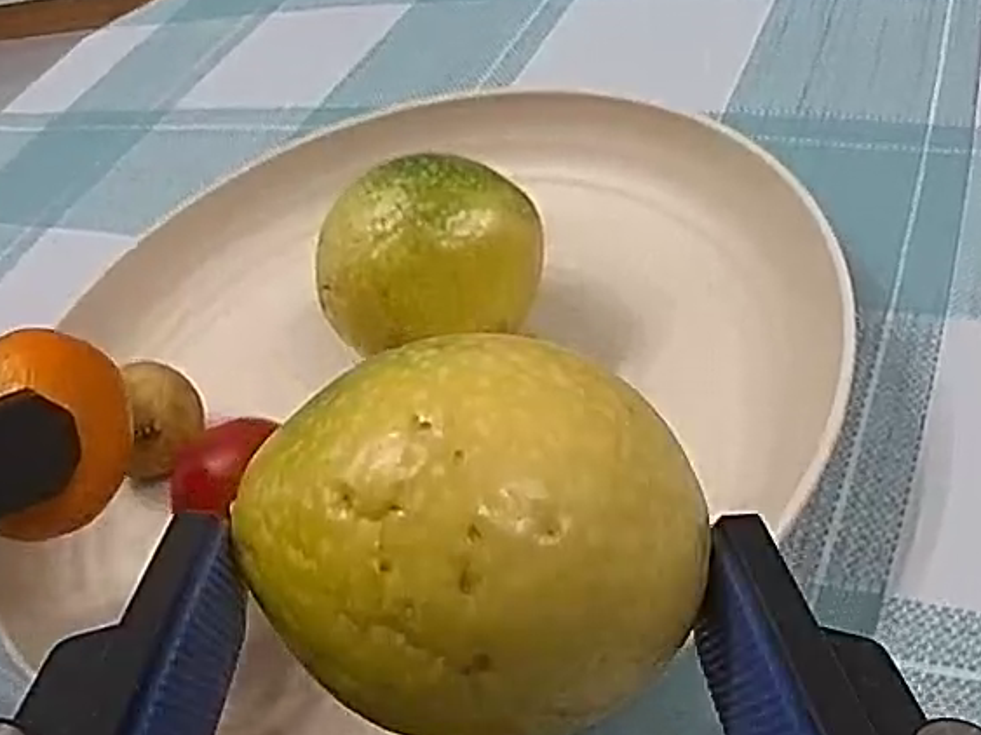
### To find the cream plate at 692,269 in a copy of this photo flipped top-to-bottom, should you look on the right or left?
right

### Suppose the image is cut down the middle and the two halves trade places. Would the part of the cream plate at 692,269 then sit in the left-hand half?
yes

